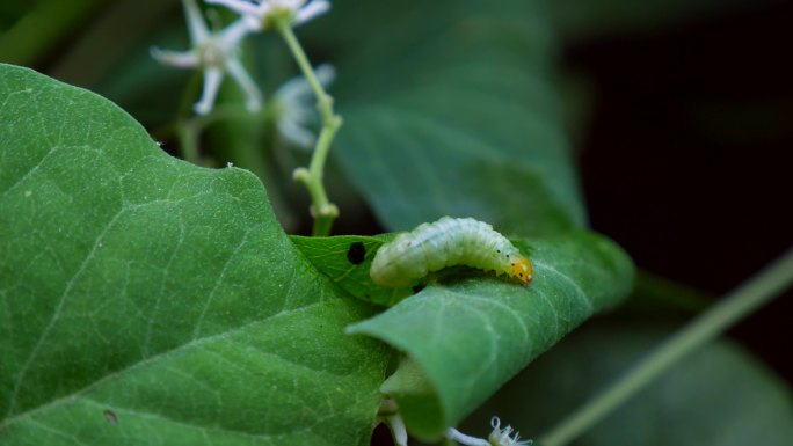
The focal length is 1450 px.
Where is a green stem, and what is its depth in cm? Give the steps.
Pixel: (324, 139)
Edges: (289, 19), (326, 234)
Size in pixels = sqrt((326 - 289)**2 + (234 - 19)**2) = 218 px
Actual size ~ 2.8 cm
Distance from the camera = focal length * actual size / size in pixels = 1450 * 2.8 / 218 = 18.6 cm
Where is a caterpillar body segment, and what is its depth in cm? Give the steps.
Pixel: (448, 253)
Edges: (375, 257), (516, 248)
Size in pixels = sqrt((516 - 375)**2 + (257 - 248)**2) = 141 px
Actual size ~ 1.7 cm
Distance from the camera = focal length * actual size / size in pixels = 1450 * 1.7 / 141 = 17.5 cm
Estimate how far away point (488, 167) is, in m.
0.24
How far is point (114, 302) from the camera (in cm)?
15.9
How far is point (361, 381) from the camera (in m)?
0.16
